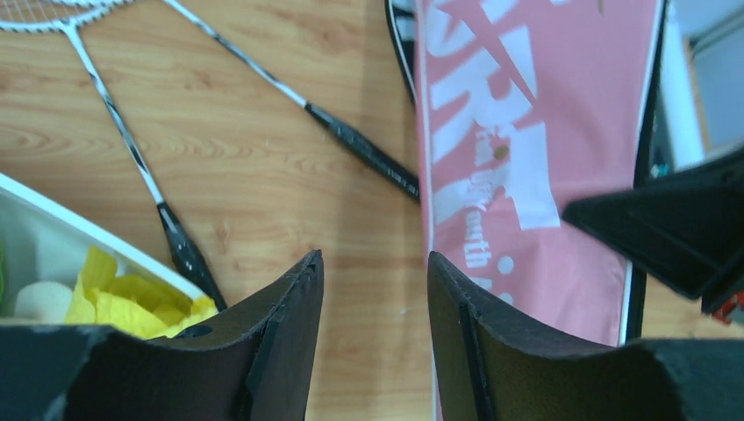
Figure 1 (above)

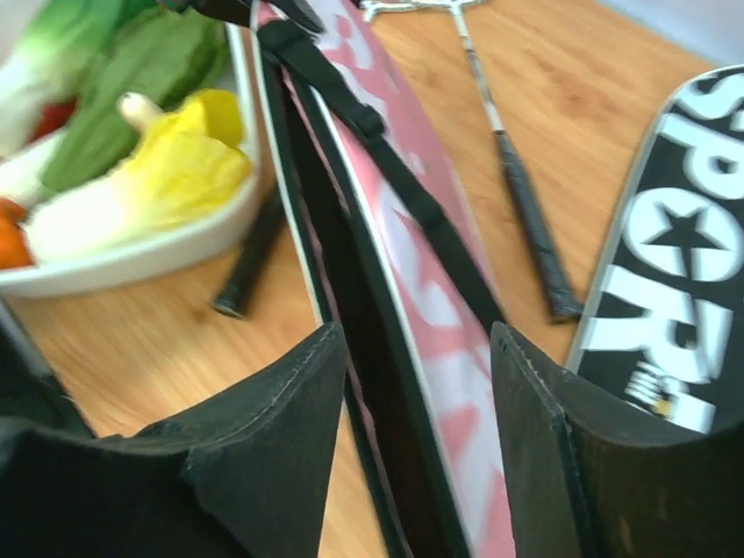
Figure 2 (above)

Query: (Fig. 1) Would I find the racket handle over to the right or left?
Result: left
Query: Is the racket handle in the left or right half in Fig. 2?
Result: right
